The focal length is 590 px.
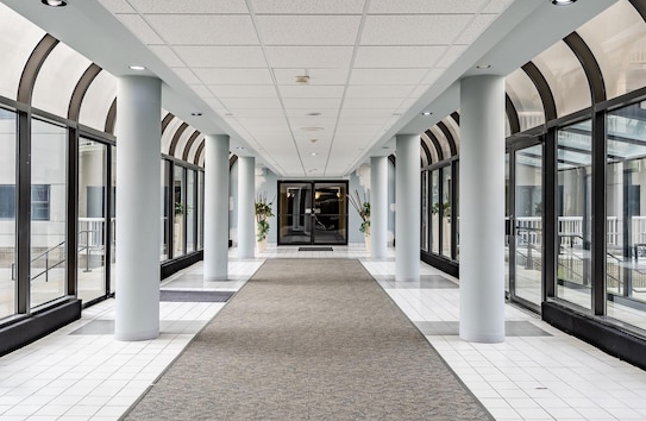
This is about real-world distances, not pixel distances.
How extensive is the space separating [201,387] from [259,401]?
0.62m

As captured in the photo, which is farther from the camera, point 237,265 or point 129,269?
point 237,265

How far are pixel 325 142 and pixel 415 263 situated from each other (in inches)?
117

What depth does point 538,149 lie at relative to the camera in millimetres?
8318

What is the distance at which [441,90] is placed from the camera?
683cm

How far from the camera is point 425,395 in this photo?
174 inches

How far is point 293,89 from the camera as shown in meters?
6.50

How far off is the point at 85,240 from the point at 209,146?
319 centimetres

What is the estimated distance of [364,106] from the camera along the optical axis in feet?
25.0

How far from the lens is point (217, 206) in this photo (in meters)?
11.5

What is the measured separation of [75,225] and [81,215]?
4.25 feet

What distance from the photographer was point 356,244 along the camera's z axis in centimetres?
2381

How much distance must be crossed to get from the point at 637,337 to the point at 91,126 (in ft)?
23.9

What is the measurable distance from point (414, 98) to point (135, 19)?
3.73 m

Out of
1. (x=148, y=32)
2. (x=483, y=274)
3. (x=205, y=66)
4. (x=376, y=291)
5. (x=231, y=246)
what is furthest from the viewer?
(x=231, y=246)

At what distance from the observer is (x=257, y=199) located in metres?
23.9

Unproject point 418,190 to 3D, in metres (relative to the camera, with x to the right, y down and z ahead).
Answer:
(1.89, -0.39, 11.84)

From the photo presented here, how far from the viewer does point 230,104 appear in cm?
743

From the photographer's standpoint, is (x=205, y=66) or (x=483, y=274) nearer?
(x=205, y=66)

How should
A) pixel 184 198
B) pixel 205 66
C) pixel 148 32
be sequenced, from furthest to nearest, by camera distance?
pixel 184 198 > pixel 205 66 > pixel 148 32

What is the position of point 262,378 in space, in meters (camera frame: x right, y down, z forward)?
(-0.50, 1.39, 4.86)

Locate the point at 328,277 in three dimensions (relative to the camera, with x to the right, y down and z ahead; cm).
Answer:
(12, 139, 1225)

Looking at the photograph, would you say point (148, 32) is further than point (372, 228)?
No
